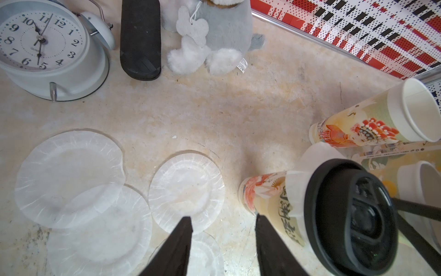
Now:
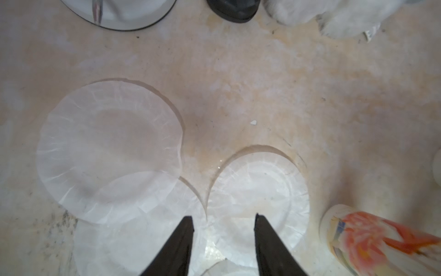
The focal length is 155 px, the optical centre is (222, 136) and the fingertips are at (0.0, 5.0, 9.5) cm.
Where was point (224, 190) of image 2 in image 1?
[160, 186]
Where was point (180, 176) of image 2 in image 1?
[125, 183]
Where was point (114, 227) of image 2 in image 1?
[78, 230]
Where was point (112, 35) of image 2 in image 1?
[65, 104]
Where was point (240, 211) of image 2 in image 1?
[175, 198]
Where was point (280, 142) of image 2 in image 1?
[196, 145]
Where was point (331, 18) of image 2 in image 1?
[210, 66]
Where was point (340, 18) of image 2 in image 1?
[214, 66]
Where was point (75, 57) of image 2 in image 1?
[39, 122]
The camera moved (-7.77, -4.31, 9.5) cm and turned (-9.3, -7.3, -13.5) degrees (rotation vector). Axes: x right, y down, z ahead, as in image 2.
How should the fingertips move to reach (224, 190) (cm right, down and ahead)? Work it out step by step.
Match in image 1: (160, 186)
Lens distortion: small
With the camera's turn undone = (160, 186) rotated by (9.3, 7.3, 13.5) degrees = (177, 146)
Disparity in x = 177 - 224 = -47 px
Pixels from centre = 177 - 222 = -45 px
Depth = (focal length × move right - pixels from centre × move ahead) / disparity = (155 × (-7.77) - (-45) × 9.5) / (-47) = (-1204.35 - (-427.5)) / (-47) = -776.85 / (-47) = 16.5 cm
Right of the camera ≈ 0.2 cm
Down from the camera ≈ 5.4 cm
From the fingertips = (right, down, depth) - fingertips = (0.2, 5.4, 16.5) - (0.0, 5.0, 9.5) = (0.2, 0.4, 7.0) cm
Between the fingers? no
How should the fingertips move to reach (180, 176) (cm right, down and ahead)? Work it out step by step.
Match in image 1: (125, 183)
Lens distortion: small
With the camera's turn undone = (125, 183) rotated by (9.3, 7.3, 13.5) degrees = (148, 135)
Disparity in y = 135 - 176 = -41 px
Pixels from centre = 135 - 136 = -1 px
Depth = (focal length × move down - pixels from centre × move ahead) / disparity = (155 × (-4.31) - (-1) × 9.5) / (-41) = (-668.05 - (-9.5)) / (-41) = -658.55 / (-41) = 16.1 cm
Right of the camera ≈ -4.3 cm
Down from the camera ≈ 3.9 cm
From the fingertips = (right, down, depth) - fingertips = (-4.3, 3.9, 16.1) - (0.0, 5.0, 9.5) = (-4.3, -1.1, 6.6) cm
Between the fingers? no
